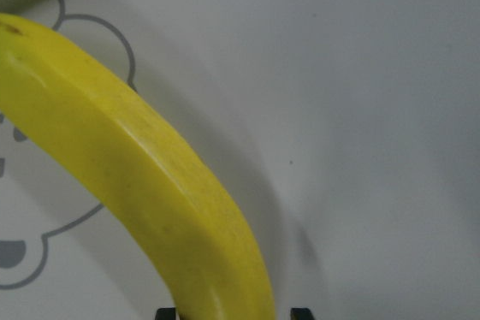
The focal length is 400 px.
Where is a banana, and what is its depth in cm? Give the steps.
Position in the image: (68, 103)
Edges: (91, 192), (169, 125)
Span in the image = √((169 − 91)² + (192 − 125)²) = 103 px
True span ≈ 3.3 cm
Depth = focal length × true span / span in the image = 400 × 3.3 / 103 = 12.8 cm
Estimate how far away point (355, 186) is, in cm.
18.0
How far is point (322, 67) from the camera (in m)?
0.178
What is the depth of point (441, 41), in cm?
18.2
